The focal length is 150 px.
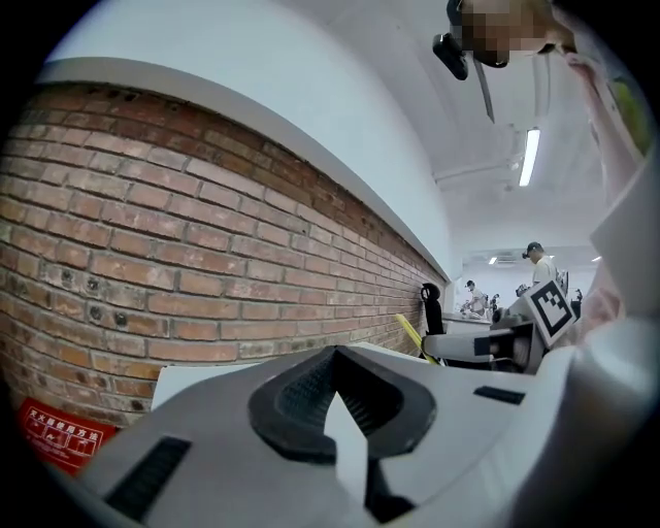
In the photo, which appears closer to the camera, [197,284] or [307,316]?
[197,284]

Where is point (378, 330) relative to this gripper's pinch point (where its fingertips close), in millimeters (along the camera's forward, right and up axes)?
(747, 279, -334)

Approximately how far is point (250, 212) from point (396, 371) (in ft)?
1.569

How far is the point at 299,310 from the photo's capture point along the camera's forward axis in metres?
0.508

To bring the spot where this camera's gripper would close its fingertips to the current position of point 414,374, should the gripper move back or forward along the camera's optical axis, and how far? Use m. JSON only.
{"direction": "back", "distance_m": 0.049}

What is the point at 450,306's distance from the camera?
8.790ft

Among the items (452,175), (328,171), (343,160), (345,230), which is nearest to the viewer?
(343,160)

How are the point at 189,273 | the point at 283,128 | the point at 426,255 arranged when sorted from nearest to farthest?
1. the point at 189,273
2. the point at 283,128
3. the point at 426,255

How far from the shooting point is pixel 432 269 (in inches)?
74.06

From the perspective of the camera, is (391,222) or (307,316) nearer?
(307,316)

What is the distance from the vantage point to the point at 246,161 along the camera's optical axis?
0.392 meters

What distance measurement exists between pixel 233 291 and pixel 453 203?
13.837 ft

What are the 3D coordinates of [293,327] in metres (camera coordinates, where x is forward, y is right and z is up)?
(0.489, -0.123, -0.208)

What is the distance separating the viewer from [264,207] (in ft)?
1.436

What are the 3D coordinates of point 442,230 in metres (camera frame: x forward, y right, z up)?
(1.965, 1.652, 0.510)

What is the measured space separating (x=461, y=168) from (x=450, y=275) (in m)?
1.787

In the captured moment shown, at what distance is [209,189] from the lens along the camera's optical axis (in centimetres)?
32.7

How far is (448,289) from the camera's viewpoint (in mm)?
2778

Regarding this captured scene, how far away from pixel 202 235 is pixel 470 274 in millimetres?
5424

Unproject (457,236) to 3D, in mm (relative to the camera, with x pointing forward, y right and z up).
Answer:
(2864, 2820, 634)

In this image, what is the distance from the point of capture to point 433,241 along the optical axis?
1.410 metres

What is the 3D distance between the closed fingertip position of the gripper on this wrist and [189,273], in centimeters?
39.5

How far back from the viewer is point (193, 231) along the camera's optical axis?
1.001 ft

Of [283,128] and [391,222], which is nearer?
[283,128]

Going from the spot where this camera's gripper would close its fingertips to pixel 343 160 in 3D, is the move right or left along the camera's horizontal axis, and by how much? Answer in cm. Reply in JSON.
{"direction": "right", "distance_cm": 4.0}

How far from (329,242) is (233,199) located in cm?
37.2

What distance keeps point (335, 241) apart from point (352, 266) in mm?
146
